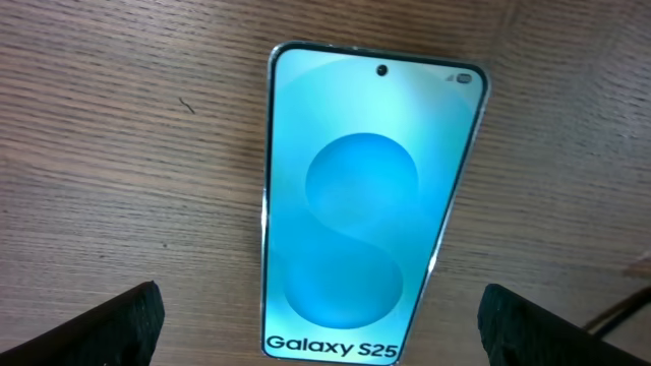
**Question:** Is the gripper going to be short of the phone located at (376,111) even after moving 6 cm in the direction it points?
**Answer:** no

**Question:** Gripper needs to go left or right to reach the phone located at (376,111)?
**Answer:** right

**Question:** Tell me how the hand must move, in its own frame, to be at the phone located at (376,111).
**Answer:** right: 1.7 cm, then up: 4.6 cm, then forward: 3.5 cm

